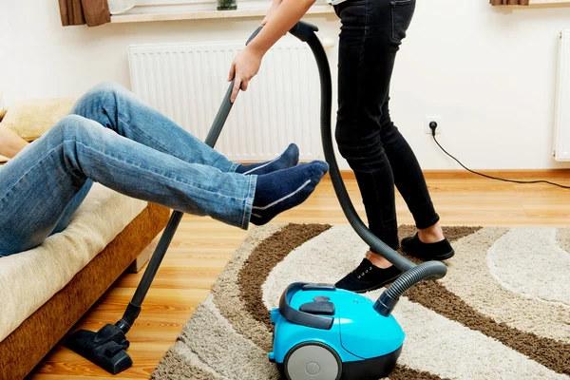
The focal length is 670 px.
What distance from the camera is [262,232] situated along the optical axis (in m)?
2.56

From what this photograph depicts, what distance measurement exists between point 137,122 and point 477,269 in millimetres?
1174

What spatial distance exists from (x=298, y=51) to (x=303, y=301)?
181cm

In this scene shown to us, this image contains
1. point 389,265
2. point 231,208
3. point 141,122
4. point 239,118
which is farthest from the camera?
point 239,118

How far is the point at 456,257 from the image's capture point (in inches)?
88.4

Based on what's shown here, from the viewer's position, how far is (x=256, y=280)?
212cm

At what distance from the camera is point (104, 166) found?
4.73 feet

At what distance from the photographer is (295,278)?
6.98 ft

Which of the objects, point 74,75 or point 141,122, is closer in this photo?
point 141,122

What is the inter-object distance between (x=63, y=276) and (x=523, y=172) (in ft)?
7.49

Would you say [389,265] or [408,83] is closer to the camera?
[389,265]

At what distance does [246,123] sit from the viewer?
10.7 ft

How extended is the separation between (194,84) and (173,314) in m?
1.53

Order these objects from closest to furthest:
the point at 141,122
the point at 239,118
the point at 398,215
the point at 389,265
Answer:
the point at 141,122
the point at 389,265
the point at 398,215
the point at 239,118

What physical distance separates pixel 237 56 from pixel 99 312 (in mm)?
912

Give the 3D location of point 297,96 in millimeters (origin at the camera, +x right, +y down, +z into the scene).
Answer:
(61, -445, 3178)

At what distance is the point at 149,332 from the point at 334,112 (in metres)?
1.79

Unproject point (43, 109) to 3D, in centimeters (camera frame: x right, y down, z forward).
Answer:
(-106, -35, 292)

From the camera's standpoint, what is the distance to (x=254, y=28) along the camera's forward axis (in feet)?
10.6

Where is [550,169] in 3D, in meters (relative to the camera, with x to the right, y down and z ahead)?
(1.25, -0.10, 3.14)

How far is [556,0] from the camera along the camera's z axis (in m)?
2.87

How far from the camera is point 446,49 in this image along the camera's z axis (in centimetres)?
307

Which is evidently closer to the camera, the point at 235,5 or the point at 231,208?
the point at 231,208
